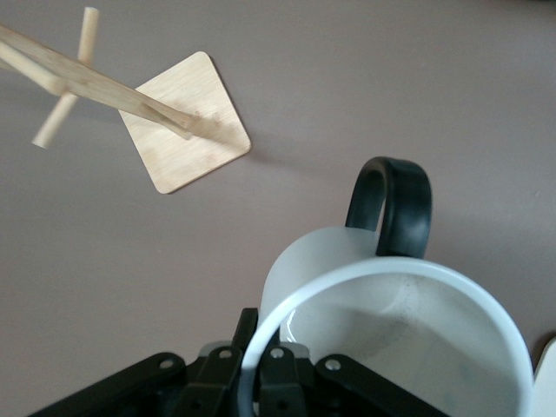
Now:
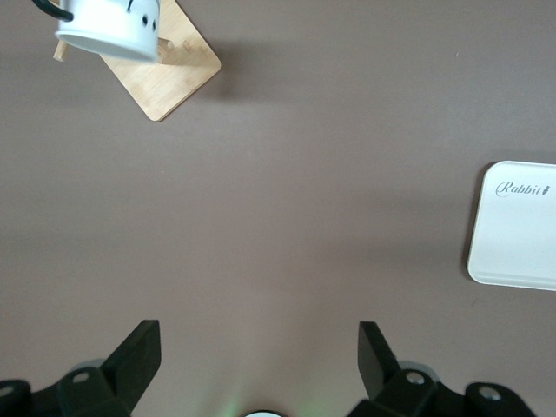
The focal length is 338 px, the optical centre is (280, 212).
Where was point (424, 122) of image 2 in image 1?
[479, 261]
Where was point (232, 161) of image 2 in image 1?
[241, 257]
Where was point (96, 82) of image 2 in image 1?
[108, 137]
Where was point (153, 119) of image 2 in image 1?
[161, 191]
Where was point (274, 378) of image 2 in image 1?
out of view
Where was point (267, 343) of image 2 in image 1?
out of view
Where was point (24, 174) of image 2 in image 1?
[7, 218]
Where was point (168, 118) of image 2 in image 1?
[179, 192]
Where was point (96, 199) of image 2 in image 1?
[79, 264]
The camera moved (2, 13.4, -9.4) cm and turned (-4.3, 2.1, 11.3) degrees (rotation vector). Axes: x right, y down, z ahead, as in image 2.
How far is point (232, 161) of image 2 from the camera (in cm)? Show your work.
Match in image 1: (241, 257)
Lens distortion: small
With the camera's turn undone = (241, 257) rotated by (4.3, -2.1, -11.3) degrees = (236, 240)
Parallax in y = 240 - 161 = 79 px
Pixels from centre = 240 - 212 = 28 px
Depth = (focal length · move down - pixels from centre · move ahead) / parallax = (338 · 13.4 - 28 · (-9.4)) / 79 = (4529.2 - (-263.2)) / 79 = 4792.4 / 79 = 60.7 cm
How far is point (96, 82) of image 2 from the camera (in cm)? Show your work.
Match in image 1: (108, 137)
Lens distortion: small
With the camera's turn undone = (108, 137) rotated by (4.3, -2.1, -11.3) degrees = (75, 146)
Parallax in y = 146 - 82 = 64 px
Pixels from centre = 146 - 212 = -66 px
Depth = (focal length · move down - pixels from centre · move ahead) / parallax = (338 · 13.4 - (-66) · (-9.4)) / 64 = (4529.2 - 620.4) / 64 = 3908.8 / 64 = 61.1 cm
